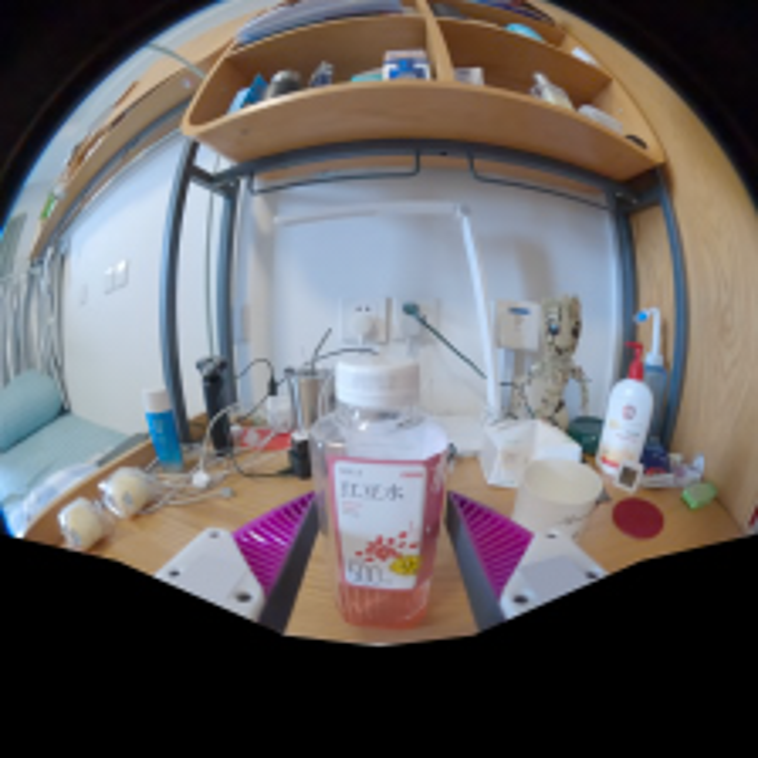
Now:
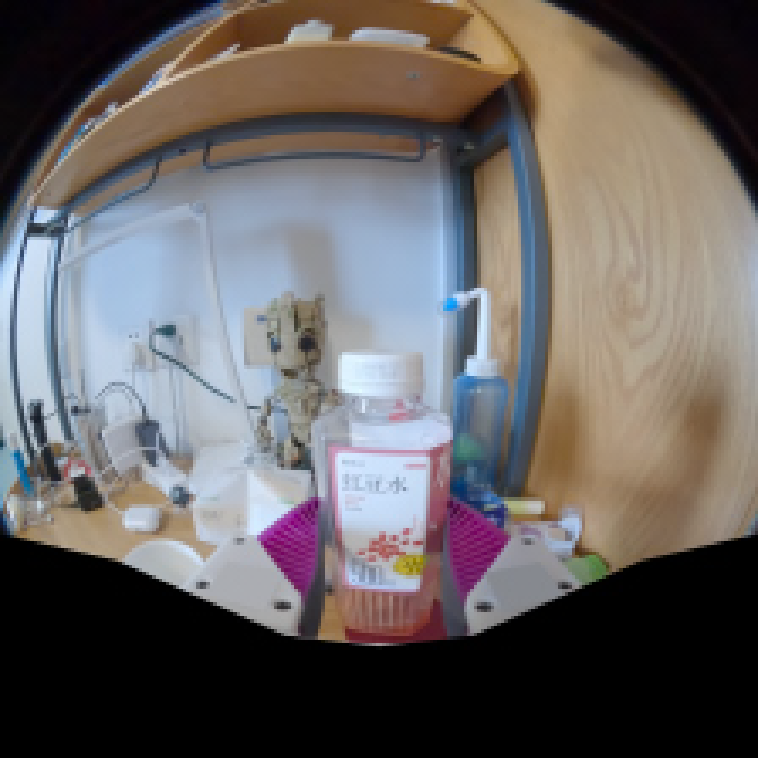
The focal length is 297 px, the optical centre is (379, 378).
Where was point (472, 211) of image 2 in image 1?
[630, 246]
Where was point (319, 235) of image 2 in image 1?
[539, 250]
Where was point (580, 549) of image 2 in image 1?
[704, 478]
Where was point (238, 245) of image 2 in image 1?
[478, 246]
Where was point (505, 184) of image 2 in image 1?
[657, 235]
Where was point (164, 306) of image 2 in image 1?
[401, 286]
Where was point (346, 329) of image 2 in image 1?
hidden
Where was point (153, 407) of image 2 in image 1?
hidden
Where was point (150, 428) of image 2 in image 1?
hidden
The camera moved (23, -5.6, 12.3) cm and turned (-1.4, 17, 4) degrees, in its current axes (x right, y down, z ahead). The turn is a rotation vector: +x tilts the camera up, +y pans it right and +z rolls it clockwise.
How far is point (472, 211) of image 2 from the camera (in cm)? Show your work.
In image 1: (630, 246)
Lens distortion: too large to triangulate
Depth ≈ 39.0 cm
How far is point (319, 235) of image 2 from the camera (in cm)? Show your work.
In image 1: (539, 250)
Lens distortion: too large to triangulate
Depth ≈ 40.5 cm
